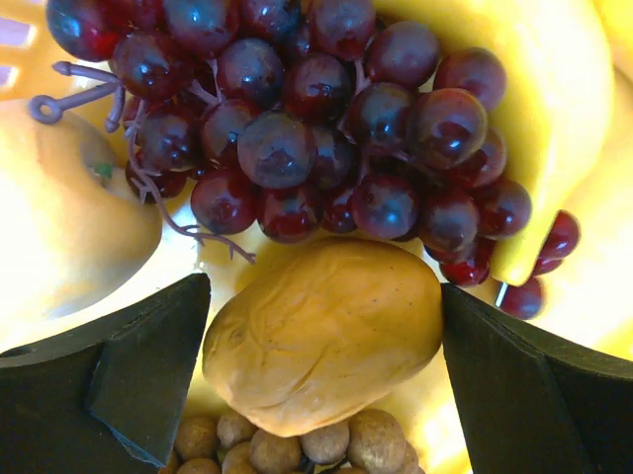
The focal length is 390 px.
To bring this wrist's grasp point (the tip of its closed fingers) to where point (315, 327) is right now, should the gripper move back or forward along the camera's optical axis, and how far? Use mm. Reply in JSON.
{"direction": "back", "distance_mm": 39}

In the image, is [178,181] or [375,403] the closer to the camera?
[178,181]

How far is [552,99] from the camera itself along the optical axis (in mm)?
104

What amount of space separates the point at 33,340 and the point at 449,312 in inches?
7.02

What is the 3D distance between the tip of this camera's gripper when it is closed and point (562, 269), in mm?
107

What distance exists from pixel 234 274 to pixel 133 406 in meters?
0.075

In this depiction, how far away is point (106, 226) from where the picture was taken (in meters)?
0.107

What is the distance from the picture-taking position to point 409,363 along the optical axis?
0.389ft

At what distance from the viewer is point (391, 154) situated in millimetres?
114

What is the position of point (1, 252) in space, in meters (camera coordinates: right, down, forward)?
(-0.079, 0.003, 0.094)

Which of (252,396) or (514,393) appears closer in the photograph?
(514,393)

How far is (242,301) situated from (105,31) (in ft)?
0.274

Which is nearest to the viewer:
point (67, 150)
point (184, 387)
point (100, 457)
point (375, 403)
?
point (100, 457)

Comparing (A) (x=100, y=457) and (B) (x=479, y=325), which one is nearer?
(A) (x=100, y=457)

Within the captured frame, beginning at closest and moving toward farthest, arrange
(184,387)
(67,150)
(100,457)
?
(100,457) → (67,150) → (184,387)

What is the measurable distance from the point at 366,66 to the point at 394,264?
2.30 inches

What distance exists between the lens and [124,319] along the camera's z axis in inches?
3.83

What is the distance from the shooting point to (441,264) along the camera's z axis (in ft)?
0.442

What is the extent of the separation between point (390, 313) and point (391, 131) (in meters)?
0.052

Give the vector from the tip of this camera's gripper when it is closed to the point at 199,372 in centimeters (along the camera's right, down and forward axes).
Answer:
(-5.8, 4.4, 3.3)

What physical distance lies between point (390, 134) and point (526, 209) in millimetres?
49

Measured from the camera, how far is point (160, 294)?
0.120 m

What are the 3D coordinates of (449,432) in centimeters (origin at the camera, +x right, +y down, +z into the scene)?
(6.8, 10.2, 20.5)

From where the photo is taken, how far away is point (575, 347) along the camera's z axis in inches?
3.41

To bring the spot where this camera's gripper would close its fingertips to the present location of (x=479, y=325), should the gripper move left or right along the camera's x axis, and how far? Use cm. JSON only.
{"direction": "right", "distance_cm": 4.4}

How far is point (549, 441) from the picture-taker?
73mm

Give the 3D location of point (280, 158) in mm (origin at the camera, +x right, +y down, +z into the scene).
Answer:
(-9, -18, 87)
